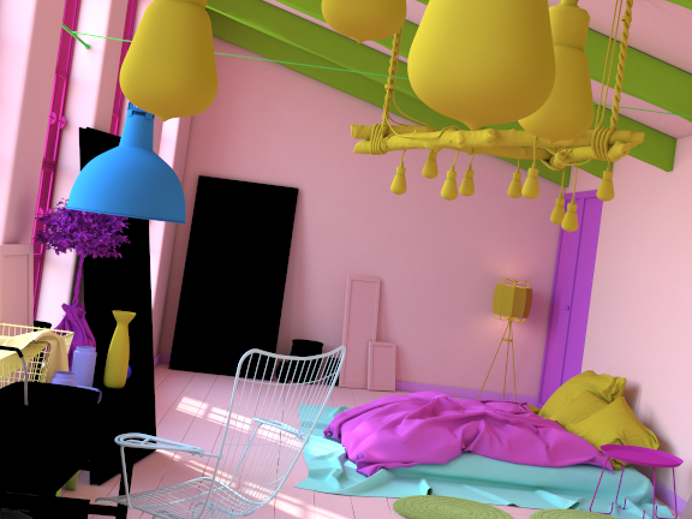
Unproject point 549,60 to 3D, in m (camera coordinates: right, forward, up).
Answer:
(0.14, 0.70, 0.13)

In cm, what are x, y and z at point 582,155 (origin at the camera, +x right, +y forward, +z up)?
(140, 622, 62)

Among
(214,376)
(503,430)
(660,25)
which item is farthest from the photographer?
(214,376)

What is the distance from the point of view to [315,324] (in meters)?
12.6

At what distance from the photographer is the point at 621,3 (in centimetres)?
593

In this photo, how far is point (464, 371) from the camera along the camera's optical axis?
41.5ft

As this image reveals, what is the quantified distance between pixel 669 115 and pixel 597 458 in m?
2.75

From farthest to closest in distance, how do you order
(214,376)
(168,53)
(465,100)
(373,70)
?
(214,376)
(373,70)
(168,53)
(465,100)

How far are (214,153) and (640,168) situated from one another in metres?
5.04

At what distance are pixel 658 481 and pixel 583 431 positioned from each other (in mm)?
704

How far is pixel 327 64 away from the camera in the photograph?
12339mm

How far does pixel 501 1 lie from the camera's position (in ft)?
2.23

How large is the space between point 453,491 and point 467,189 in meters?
2.29

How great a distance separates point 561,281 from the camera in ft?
40.5

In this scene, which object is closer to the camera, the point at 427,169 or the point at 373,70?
the point at 427,169

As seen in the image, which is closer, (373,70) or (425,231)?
(373,70)

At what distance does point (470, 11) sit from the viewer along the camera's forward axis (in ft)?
2.24

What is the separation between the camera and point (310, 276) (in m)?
12.5

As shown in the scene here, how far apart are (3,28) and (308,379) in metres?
7.47

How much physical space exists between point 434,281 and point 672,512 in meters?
5.18

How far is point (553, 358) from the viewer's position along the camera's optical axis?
1229 cm

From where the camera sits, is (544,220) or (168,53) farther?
(544,220)

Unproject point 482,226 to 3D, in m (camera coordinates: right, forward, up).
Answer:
(1.63, 12.61, 0.39)
